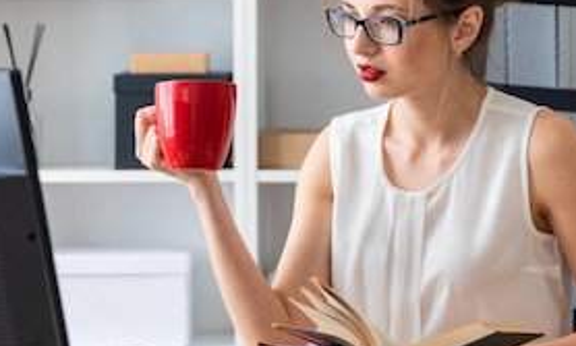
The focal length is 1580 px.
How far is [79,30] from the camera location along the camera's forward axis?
11.2 ft

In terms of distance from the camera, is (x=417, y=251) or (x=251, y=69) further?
(x=251, y=69)

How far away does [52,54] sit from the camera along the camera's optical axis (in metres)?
3.42

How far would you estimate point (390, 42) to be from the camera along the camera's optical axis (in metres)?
1.92

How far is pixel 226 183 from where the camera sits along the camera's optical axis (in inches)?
124

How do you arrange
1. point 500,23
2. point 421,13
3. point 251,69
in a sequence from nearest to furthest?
point 421,13
point 500,23
point 251,69

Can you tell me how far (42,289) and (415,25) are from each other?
799 millimetres

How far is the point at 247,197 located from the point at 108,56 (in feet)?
1.73

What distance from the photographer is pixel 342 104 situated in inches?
134

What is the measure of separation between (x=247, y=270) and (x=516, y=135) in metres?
0.42

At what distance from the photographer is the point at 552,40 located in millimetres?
2378

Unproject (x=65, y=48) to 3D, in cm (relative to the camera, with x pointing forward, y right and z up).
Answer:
(342, -48, 27)

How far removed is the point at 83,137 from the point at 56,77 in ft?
0.47

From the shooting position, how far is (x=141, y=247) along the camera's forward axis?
3.42m

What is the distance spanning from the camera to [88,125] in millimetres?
3427

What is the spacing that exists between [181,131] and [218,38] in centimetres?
184

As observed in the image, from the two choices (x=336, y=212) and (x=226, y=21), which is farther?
(x=226, y=21)

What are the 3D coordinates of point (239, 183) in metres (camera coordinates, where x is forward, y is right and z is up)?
(3.11, -0.10, -0.02)

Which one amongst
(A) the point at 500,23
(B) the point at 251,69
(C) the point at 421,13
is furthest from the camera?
(B) the point at 251,69

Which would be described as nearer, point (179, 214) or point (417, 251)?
point (417, 251)

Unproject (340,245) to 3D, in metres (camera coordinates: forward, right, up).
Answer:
(2.13, 0.07, -0.10)

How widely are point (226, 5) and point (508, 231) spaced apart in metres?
1.50

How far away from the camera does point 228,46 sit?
134 inches
